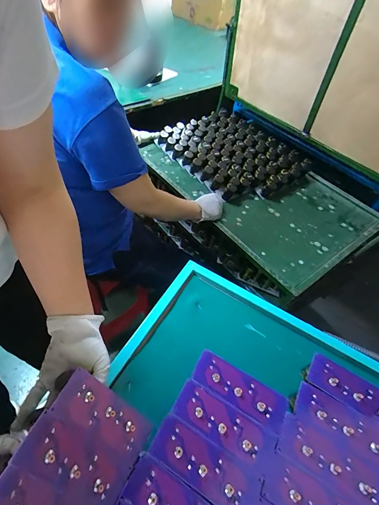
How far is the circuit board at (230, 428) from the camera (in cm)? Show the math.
Edges: (179, 394), (266, 453)
Real size ≈ 14.5 cm
Size in the image = √((266 - 179)² + (453 - 394)²) = 105 px
Focal length ≈ 270 px
Depth = focal length · real size / size in the image = 270 · 14.5 / 105 = 37.3 cm
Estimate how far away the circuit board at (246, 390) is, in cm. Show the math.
Edges: (196, 364), (284, 416)
Real size ≈ 15.1 cm
Size in the image = √((284 - 196)² + (416 - 364)²) = 102 px
Depth = focal length · real size / size in the image = 270 · 15.1 / 102 = 40.0 cm
